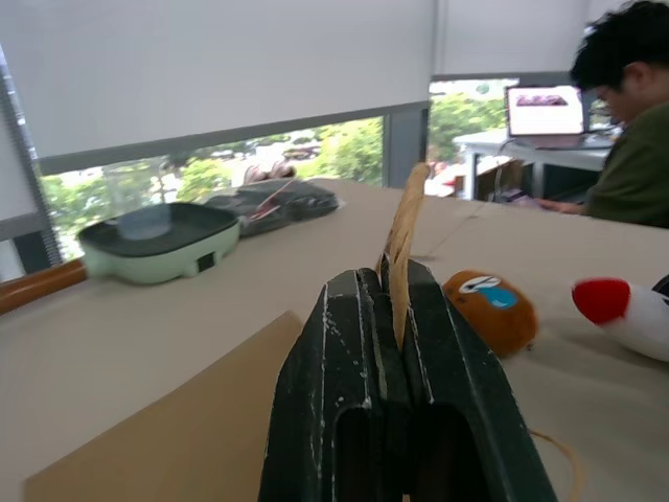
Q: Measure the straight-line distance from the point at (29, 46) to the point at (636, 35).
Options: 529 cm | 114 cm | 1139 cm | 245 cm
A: 114 cm
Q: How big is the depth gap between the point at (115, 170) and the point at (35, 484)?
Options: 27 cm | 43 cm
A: 27 cm
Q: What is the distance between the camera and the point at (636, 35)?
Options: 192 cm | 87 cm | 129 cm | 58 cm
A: 87 cm
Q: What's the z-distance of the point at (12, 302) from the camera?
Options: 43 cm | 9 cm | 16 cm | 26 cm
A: 43 cm
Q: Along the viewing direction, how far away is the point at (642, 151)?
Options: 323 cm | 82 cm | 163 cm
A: 82 cm
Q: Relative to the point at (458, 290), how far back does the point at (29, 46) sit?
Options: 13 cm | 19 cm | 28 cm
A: 28 cm
